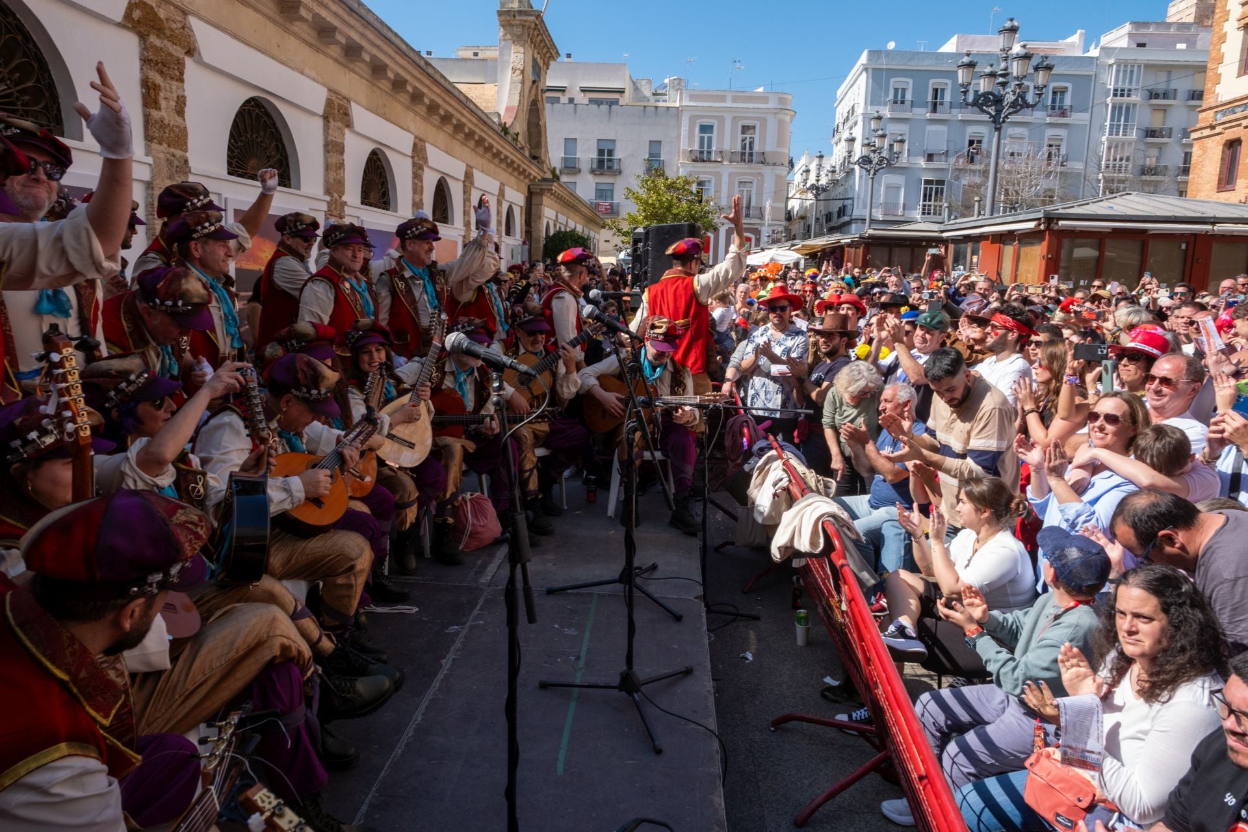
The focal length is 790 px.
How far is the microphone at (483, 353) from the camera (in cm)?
277.1
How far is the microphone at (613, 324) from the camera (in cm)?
367.8
